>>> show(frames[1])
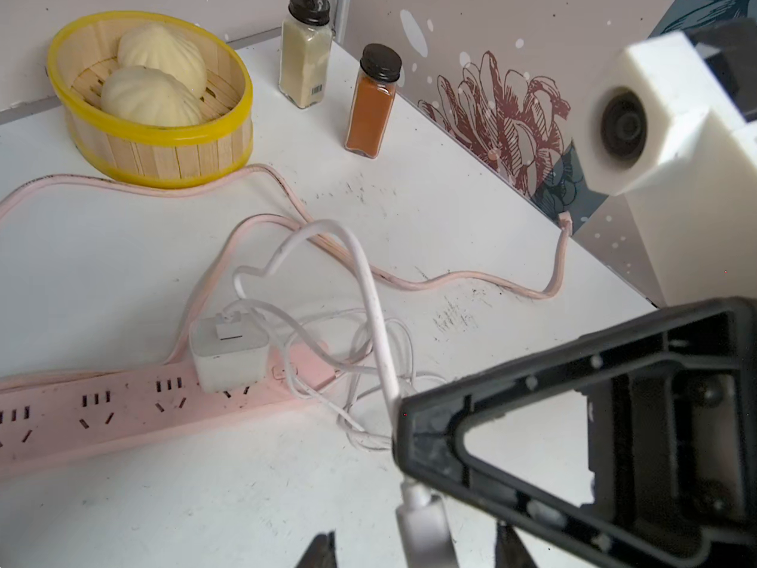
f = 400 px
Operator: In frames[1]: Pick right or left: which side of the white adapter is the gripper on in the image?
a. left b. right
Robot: b
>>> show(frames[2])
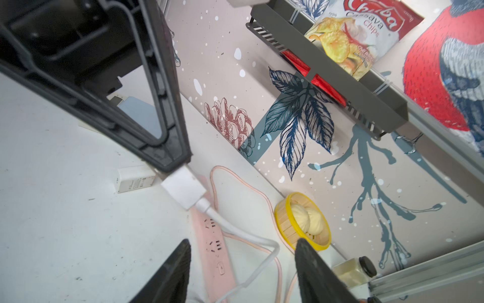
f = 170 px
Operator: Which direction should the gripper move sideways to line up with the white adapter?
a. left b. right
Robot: a
